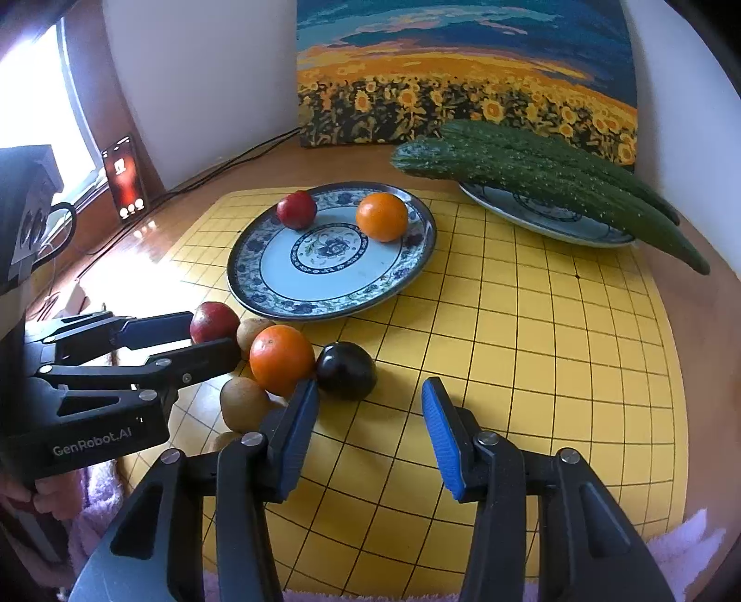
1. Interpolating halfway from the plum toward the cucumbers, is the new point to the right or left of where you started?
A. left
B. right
B.
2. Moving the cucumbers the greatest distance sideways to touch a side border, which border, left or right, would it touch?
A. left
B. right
A.
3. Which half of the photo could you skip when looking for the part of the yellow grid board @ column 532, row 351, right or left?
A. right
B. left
B.
